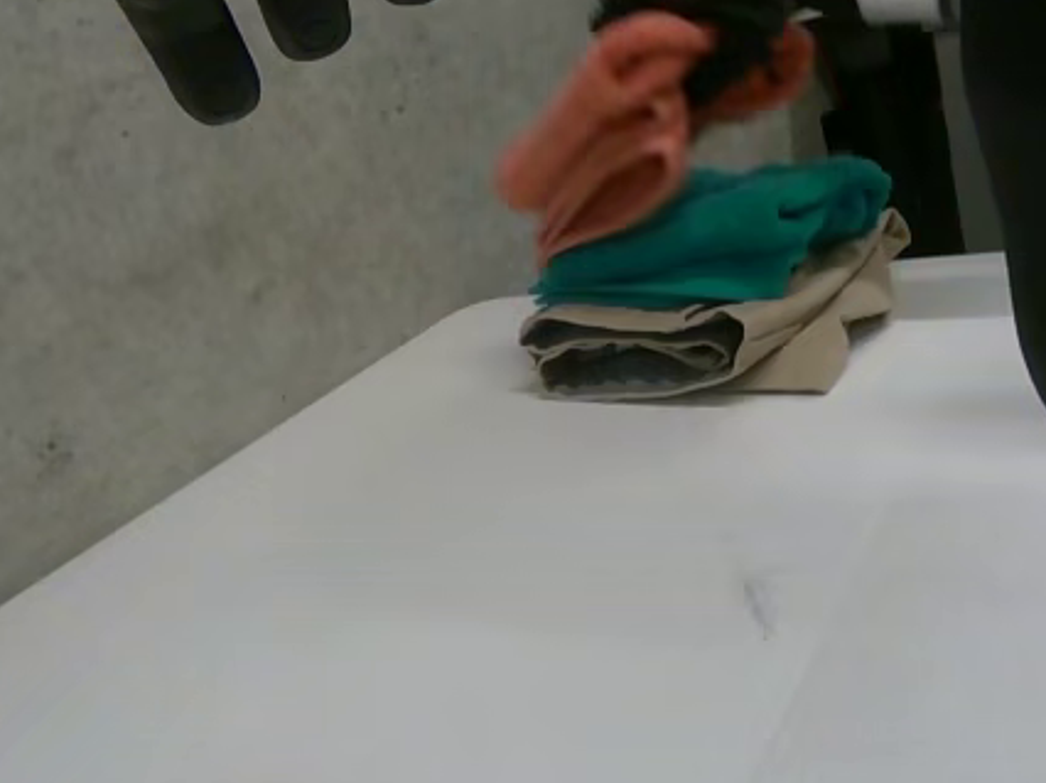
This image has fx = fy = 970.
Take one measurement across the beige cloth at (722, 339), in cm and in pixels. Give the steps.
Real size: about 24.1 cm
Edges: (545, 389), (890, 292)
Size in the image = sqrt((890 - 545)^2 + (389 - 292)^2) = 358 px
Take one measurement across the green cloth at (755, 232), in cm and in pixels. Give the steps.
Real size: about 21.6 cm
Edges: (567, 250), (875, 222)
Size in the image = sqrt((875 - 567)^2 + (250 - 222)^2) = 309 px
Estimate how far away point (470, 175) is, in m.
1.03
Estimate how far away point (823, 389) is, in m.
0.57
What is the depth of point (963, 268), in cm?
69.5
